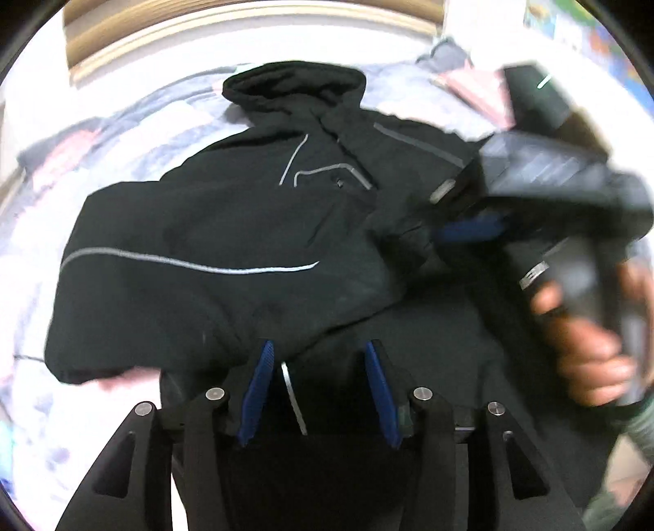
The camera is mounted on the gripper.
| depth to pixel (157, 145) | 355 millimetres |
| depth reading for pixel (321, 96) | 410 millimetres |
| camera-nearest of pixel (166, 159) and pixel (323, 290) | Pixel (323, 290) |
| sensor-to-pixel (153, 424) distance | 53 millimetres |
